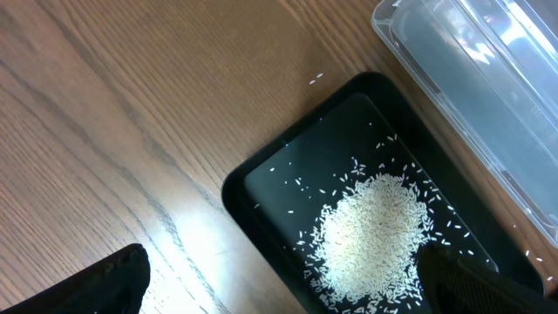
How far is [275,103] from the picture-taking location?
29.0 cm

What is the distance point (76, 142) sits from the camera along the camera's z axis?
0.931 ft

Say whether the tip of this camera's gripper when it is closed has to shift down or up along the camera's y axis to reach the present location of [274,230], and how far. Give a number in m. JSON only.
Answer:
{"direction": "down", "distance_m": 0.040}

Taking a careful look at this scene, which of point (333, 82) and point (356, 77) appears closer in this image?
point (356, 77)

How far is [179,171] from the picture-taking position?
28.6 centimetres

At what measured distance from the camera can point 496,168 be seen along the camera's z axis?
296mm

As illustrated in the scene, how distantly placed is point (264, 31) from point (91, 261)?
29.1cm

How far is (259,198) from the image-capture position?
286 millimetres

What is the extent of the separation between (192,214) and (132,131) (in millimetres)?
104

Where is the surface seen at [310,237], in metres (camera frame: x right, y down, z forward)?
(0.030, 0.081, 0.286)

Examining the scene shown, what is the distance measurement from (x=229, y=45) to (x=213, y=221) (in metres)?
0.180

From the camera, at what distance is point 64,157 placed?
11.15 inches

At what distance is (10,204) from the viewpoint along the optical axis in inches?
11.06

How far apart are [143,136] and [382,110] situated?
0.244 meters

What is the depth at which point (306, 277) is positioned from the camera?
286mm

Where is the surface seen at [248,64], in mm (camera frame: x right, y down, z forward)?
(-34, -96, 290)

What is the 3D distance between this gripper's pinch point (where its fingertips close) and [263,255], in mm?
176

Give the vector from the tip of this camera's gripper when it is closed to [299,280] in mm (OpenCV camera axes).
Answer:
(20, 90, 190)

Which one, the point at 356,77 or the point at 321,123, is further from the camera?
the point at 321,123

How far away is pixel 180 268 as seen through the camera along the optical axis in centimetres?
28.4

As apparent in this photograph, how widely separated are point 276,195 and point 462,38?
0.832 feet

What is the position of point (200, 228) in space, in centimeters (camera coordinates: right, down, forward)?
(-8.2, 7.1, 28.5)

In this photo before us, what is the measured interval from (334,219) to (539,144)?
23.0 centimetres

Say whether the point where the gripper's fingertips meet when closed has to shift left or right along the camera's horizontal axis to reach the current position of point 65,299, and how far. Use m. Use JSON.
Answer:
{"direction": "left", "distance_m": 0.046}
